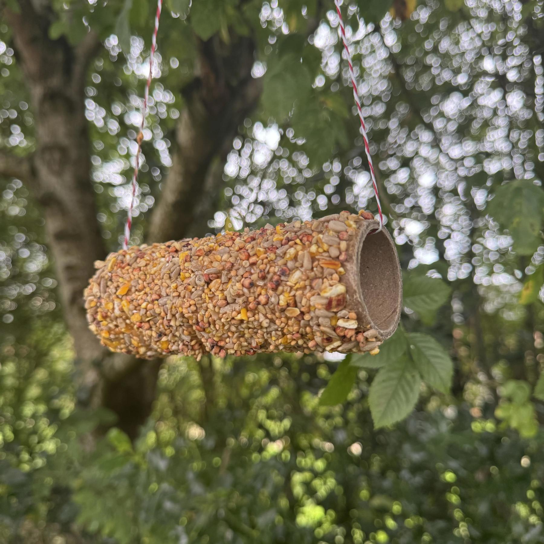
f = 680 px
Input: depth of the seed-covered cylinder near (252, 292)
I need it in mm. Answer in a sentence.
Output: The seed-covered cylinder near (252, 292) lies at roughly 245 millimetres from the camera.
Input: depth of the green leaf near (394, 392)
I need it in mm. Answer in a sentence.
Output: The green leaf near (394, 392) lies at roughly 297 millimetres from the camera.
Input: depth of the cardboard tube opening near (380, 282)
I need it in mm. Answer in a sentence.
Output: The cardboard tube opening near (380, 282) lies at roughly 256 millimetres from the camera.
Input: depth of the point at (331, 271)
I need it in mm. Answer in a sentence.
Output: The point at (331, 271) lies at roughly 230 millimetres from the camera.
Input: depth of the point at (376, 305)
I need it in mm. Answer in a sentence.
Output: The point at (376, 305) lies at roughly 254 millimetres from the camera.
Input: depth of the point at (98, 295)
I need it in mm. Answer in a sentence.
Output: The point at (98, 295) lies at roughly 296 millimetres from the camera.
